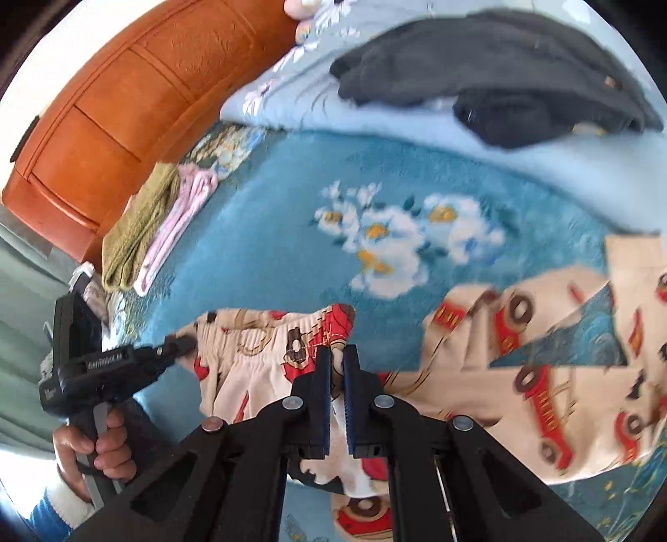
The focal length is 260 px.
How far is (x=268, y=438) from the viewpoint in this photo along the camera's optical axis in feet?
0.197

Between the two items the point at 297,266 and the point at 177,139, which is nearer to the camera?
the point at 297,266

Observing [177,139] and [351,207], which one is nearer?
[351,207]

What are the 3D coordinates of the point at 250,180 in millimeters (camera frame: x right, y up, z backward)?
(-169, 221, -482)

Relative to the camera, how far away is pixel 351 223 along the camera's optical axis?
0.337 meters

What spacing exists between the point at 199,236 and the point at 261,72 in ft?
2.487

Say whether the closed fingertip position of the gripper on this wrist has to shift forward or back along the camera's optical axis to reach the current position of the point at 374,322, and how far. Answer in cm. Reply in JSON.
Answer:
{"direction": "forward", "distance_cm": 13.3}

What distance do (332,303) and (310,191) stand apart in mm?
206

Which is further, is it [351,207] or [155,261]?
[155,261]

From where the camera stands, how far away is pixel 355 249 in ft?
1.035

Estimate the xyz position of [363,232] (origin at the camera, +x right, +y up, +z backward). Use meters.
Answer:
(0.041, 0.070, -0.324)

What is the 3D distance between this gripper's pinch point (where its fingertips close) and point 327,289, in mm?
177

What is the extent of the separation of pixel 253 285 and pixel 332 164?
0.250 m

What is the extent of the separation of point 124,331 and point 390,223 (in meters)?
0.552

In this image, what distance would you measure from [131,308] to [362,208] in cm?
50.9

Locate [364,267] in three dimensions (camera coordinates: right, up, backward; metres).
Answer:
(0.039, 0.022, -0.299)

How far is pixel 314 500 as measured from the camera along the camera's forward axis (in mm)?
185

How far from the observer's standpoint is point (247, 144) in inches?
22.93

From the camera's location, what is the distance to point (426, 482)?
0.043 m

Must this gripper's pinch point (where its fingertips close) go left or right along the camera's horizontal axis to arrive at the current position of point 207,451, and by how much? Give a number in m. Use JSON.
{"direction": "left", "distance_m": 0.035}

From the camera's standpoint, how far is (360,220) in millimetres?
334

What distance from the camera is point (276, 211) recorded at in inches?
15.79

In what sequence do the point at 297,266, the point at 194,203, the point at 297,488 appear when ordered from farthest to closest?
1. the point at 194,203
2. the point at 297,266
3. the point at 297,488

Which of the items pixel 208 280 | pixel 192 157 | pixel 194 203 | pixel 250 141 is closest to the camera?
pixel 208 280

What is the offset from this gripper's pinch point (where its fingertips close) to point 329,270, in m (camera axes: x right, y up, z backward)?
(-0.004, 0.056, -0.184)

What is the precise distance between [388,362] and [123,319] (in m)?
0.550

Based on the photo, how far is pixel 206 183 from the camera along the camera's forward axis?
0.460 metres
